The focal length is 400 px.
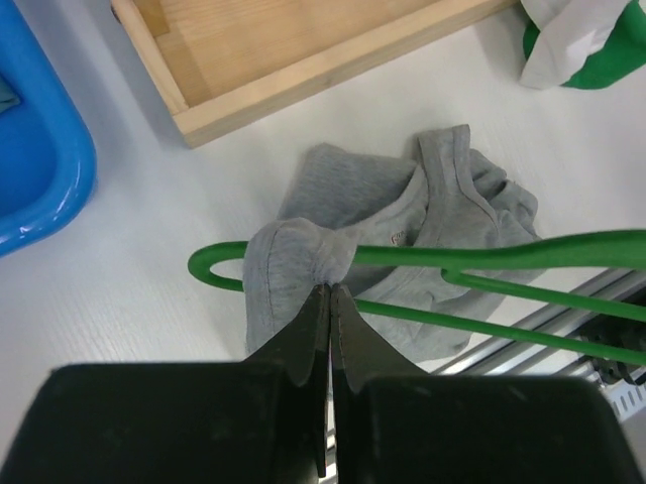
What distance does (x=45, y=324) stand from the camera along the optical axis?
0.312 m

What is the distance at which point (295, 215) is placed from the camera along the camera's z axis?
0.345 meters

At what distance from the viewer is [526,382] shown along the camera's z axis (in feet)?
0.107

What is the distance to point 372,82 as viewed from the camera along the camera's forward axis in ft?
1.203

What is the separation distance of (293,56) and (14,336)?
32.5 cm

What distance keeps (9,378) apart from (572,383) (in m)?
0.398

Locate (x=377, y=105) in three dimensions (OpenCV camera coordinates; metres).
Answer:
(0.046, -0.128, 0.368)

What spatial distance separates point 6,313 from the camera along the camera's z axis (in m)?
0.307

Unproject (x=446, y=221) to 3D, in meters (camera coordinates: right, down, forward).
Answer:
(0.097, -0.017, 0.324)

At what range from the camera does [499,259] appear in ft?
0.529

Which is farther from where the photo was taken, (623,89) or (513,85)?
(623,89)

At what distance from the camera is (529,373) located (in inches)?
1.30

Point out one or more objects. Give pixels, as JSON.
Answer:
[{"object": "thin green hanger", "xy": [475, 253]}]

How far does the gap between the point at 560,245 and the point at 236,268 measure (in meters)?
0.257

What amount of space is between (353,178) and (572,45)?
0.724ft

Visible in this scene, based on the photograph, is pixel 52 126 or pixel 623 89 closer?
pixel 52 126

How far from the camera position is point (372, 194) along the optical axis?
1.109 feet

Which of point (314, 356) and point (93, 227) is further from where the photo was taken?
point (93, 227)
